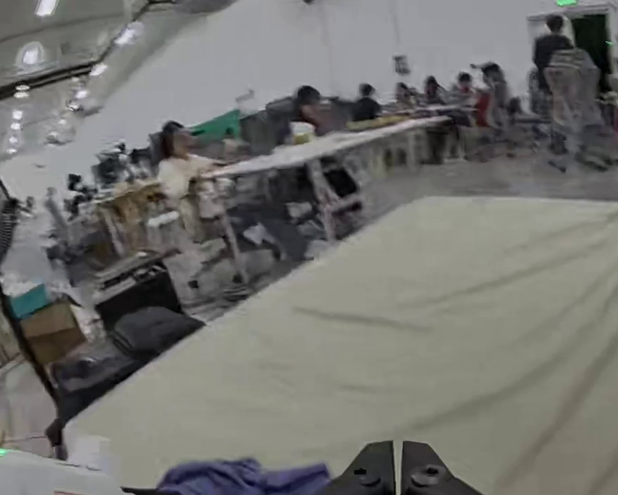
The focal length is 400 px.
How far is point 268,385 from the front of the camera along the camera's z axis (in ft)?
2.123

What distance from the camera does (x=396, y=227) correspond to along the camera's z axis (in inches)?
45.57

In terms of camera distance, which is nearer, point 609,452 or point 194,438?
point 609,452

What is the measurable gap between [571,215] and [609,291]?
1.331ft

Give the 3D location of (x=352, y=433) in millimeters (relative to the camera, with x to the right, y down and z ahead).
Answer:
(50, 247, 495)

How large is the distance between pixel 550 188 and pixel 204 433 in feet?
10.382

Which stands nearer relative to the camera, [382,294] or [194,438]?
[194,438]

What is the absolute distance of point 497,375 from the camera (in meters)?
0.502

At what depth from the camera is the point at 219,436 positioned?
569mm

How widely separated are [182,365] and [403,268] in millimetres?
528

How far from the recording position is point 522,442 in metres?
0.385

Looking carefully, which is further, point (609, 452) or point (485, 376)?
point (485, 376)

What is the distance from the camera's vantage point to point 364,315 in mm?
755

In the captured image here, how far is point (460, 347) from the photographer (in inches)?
23.00

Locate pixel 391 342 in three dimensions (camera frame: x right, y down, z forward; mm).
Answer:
(135, 160, 651)

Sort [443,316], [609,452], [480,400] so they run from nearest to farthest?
[609,452] → [480,400] → [443,316]

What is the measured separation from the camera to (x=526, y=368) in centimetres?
49.3

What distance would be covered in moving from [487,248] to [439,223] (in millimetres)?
245

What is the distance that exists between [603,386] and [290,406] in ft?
1.493

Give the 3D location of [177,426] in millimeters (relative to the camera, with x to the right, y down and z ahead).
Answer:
(-233, 290, 617)

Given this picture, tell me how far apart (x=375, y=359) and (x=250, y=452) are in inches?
9.69

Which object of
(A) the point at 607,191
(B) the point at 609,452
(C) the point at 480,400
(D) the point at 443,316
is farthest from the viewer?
(A) the point at 607,191

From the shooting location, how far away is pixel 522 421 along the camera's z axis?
1.357 ft
